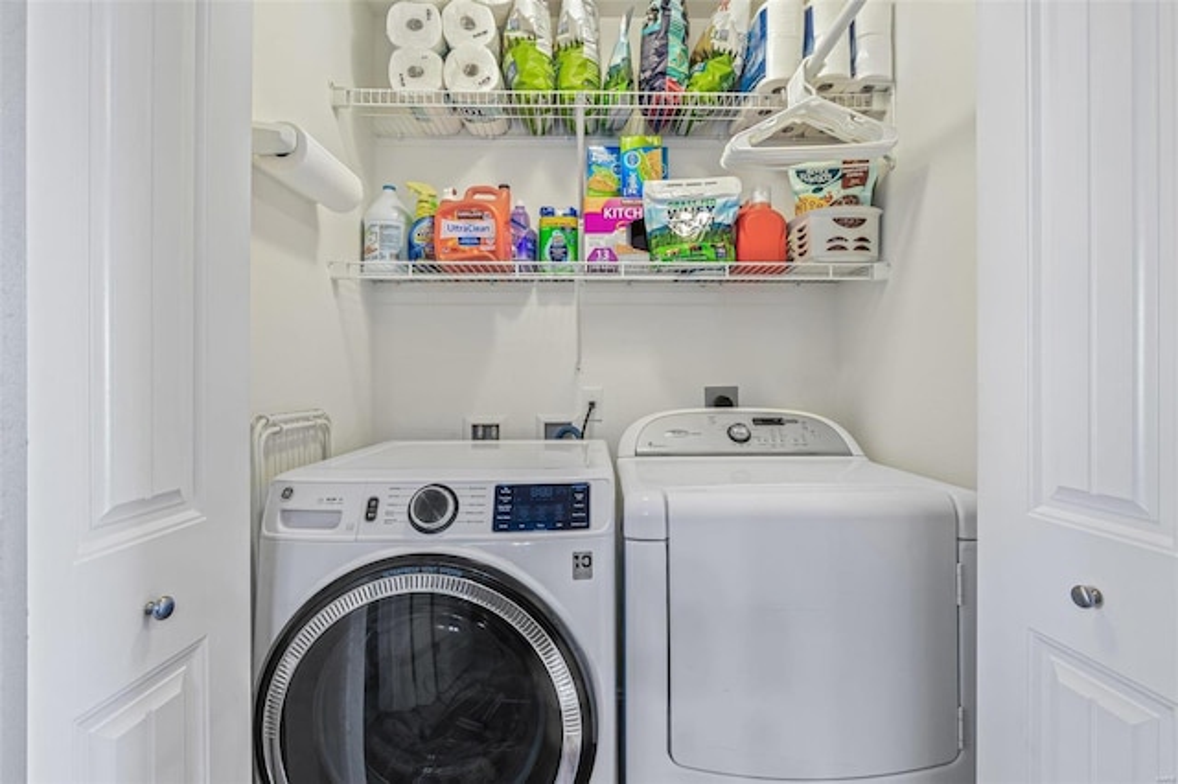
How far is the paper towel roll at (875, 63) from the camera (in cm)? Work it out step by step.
Edge pixels: (872, 34), (872, 87)
True size ~ 15.0 cm
Apparent size = 87 - 34 = 53 px
Focal length ~ 560 px
Distance from the camera = focal length * true size / apparent size = 560 * 15.0 / 53 = 158.5 cm
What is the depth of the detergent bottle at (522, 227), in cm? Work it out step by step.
Edge pixels: (522, 201), (524, 262)
True size ~ 19.0 cm
Apparent size = sqrt((524 - 522)**2 + (262 - 201)**2) = 61 px
Distance from the camera = focal length * true size / apparent size = 560 * 19.0 / 61 = 174.4 cm
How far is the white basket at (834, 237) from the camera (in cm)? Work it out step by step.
Edge pixels: (787, 235), (881, 233)
True size ~ 27.1 cm
Apparent size = sqrt((881 - 787)**2 + (235 - 233)**2) = 94 px
Distance from the camera = focal length * true size / apparent size = 560 * 27.1 / 94 = 161.4 cm
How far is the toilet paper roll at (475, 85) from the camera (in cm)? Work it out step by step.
Edge pixels: (467, 45), (482, 137)
True size ~ 27.3 cm
Apparent size = sqrt((482 - 467)**2 + (137 - 45)**2) = 93 px
Distance from the camera = focal length * true size / apparent size = 560 * 27.3 / 93 = 164.4 cm
